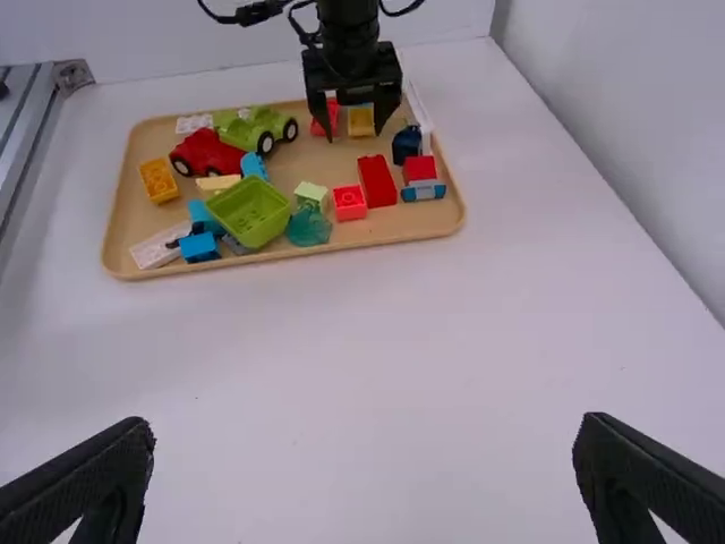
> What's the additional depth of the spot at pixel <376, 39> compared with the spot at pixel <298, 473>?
10.7 centimetres.
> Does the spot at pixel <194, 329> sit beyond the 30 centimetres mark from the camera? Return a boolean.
True
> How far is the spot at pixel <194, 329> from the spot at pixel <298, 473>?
16.3 centimetres.
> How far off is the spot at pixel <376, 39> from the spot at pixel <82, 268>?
37.6 centimetres.
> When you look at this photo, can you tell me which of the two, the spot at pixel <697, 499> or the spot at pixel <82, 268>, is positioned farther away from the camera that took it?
The spot at pixel <82, 268>.
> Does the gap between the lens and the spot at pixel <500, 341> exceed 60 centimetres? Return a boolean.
False
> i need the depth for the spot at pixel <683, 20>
42.0 centimetres.
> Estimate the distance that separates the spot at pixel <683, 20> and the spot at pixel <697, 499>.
52.0 centimetres.
